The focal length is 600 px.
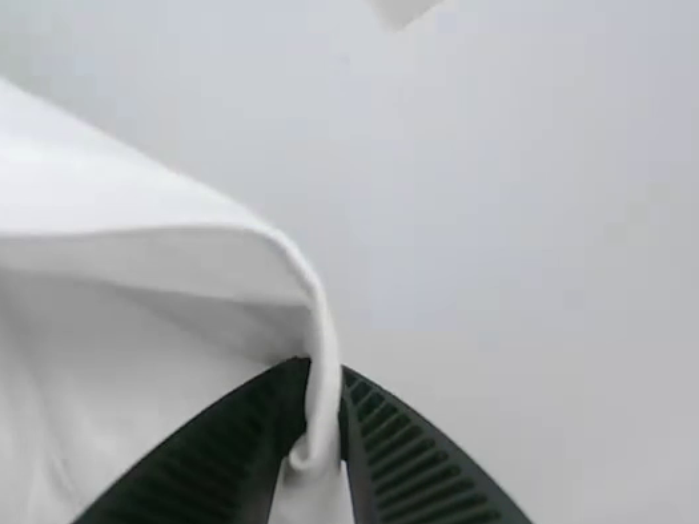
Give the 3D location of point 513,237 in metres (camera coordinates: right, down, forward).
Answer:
(0.094, -0.014, 0.341)

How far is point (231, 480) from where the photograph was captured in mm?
94

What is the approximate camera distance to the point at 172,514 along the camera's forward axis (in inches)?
3.38

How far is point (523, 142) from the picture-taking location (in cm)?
33.0

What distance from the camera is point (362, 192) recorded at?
0.340 m

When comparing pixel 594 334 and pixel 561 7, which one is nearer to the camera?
pixel 561 7

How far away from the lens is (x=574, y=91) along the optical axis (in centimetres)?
32.2

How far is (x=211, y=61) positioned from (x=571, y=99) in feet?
0.649

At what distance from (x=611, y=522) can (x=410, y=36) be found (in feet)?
1.071

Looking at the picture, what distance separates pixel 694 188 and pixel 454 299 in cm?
14.6

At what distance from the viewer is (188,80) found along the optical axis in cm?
33.8

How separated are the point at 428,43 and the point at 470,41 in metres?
0.022

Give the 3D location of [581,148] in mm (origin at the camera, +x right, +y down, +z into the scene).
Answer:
(128, -63, 329)

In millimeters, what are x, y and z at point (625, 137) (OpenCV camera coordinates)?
(151, -68, 326)

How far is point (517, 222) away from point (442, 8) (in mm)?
122

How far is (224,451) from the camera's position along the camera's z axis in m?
0.099

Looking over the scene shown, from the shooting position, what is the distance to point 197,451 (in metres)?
0.097

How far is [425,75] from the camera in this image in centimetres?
32.5

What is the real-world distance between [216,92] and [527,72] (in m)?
0.170

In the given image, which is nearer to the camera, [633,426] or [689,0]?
[689,0]

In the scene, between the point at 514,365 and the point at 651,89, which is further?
the point at 514,365
